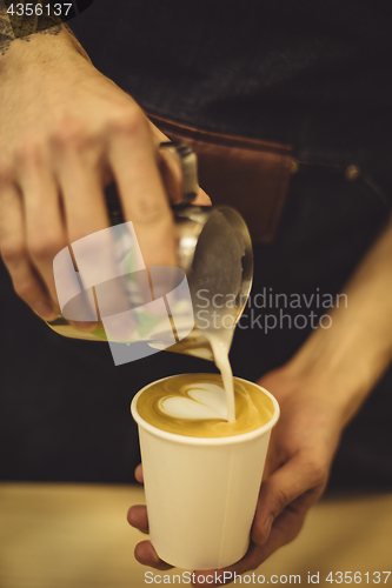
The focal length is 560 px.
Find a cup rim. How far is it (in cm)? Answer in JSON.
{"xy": [204, 440], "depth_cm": 29.3}
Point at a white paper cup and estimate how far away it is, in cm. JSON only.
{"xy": [201, 490], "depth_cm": 30.7}
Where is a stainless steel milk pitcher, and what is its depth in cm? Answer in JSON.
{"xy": [198, 262], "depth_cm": 31.6}
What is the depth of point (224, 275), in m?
0.331
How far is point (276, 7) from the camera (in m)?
0.426
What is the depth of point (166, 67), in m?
0.430
